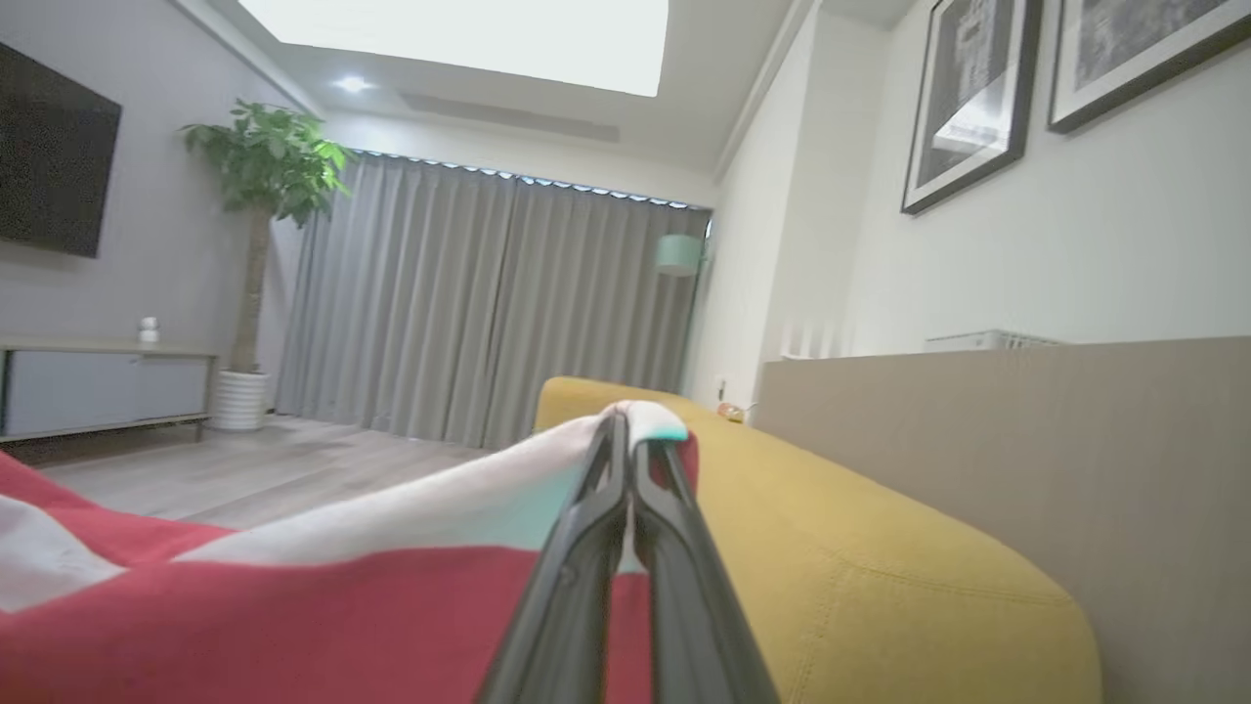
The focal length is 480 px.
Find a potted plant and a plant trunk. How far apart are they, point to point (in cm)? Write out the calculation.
Potted plant: at (276, 162), depth ≈ 276.0 cm
Plant trunk: at (258, 233), depth ≈ 296.5 cm
Offset in the image plane ≈ 43.2 cm
Depth offset = 296.5 − 276.0 = 20.5 cm
Distance = √(offset in the image plane² + depth offset²) = √(43.2² + 20.5²) = 47.8 cm
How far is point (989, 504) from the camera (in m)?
0.592
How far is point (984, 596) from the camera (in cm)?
38.6
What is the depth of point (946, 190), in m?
1.198
